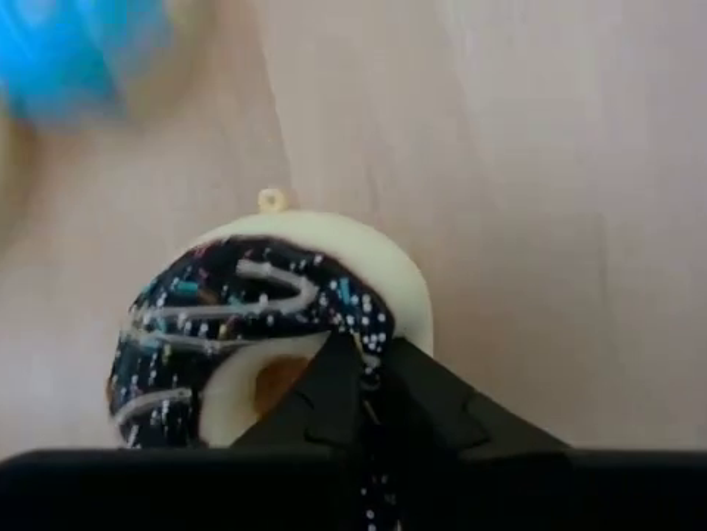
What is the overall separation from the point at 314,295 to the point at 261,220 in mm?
22

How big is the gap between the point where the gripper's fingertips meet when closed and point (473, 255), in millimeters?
32

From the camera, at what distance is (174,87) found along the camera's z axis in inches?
5.43

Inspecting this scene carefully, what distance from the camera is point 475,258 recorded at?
0.109 meters

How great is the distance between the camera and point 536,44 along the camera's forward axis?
0.104 metres

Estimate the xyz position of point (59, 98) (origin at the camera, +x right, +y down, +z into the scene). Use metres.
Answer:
(-0.084, -0.048, 0.130)

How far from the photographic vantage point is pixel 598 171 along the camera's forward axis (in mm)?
100

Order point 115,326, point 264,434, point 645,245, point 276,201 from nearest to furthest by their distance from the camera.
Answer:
point 264,434 → point 645,245 → point 276,201 → point 115,326

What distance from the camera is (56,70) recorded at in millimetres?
122

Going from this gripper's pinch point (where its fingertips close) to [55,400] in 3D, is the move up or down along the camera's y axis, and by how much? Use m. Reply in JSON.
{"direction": "down", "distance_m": 0.029}

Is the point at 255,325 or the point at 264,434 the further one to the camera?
the point at 255,325

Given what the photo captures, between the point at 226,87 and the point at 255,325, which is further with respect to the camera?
the point at 226,87

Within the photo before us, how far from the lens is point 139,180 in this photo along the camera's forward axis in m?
0.144

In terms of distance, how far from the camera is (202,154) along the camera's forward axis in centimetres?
13.5

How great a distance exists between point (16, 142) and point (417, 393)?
0.560 ft

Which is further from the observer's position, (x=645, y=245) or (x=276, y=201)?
(x=276, y=201)

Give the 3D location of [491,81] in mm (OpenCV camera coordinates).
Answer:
(30, -40, 107)

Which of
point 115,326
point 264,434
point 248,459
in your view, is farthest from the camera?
point 115,326

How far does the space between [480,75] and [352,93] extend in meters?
0.030

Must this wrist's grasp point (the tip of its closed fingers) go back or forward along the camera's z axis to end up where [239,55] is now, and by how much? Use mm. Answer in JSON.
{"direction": "forward", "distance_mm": 20}

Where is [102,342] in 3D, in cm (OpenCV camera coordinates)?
(-8.4, 2.6, 15.2)

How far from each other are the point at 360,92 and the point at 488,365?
71 millimetres

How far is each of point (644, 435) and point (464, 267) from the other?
0.048 meters

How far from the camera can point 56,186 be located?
0.157 meters

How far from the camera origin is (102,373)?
0.153 meters

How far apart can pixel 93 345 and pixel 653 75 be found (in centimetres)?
16.9

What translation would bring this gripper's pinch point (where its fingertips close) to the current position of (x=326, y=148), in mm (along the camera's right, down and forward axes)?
(-9, -49, 12)
